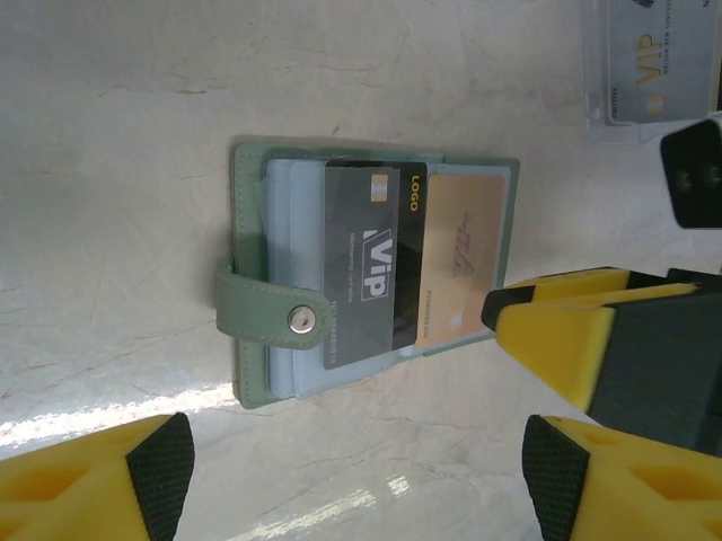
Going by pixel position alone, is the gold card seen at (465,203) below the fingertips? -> No.
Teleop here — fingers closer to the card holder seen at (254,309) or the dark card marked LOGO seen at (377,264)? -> Nearer: the card holder
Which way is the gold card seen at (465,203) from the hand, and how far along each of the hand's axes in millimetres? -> The gold card is 54 millimetres to the right, 7 millimetres up and 143 millimetres forward.
